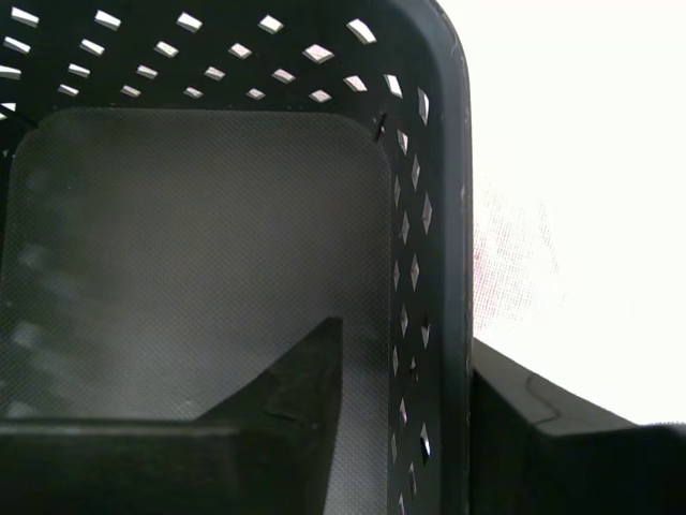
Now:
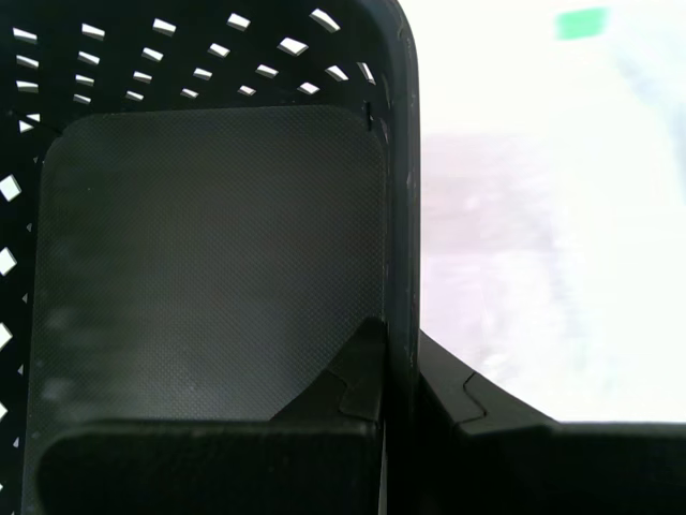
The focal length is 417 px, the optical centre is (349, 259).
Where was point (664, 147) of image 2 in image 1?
[652, 98]
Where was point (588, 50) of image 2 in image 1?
out of view
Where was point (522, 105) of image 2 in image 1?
out of view
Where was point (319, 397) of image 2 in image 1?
on the gripper
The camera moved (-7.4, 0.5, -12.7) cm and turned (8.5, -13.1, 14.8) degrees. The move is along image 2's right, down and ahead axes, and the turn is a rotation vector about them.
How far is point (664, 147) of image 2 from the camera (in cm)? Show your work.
Same point in image 1: (652, 98)
Lens distortion: small
Corrected for the turn = (652, 98) rotated by (-8.5, 13.1, -14.8) degrees = (744, 47)
Parallax in y = 47 − 147 = -100 px
Pixels from centre = 47 − 259 = -212 px
Depth = (focal length × move down − pixels from centre × move ahead) ÷ parallax = (417 × 0.5 − (-212) × (-12.7)) ÷ (-100) = (208.5 − 2692.4) ÷ (-100) = -2483.9 ÷ (-100) = 24.8 cm
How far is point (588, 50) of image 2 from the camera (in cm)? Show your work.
Same point in image 1: out of view, so can't triangulate
Depth ≈ 26.8 cm
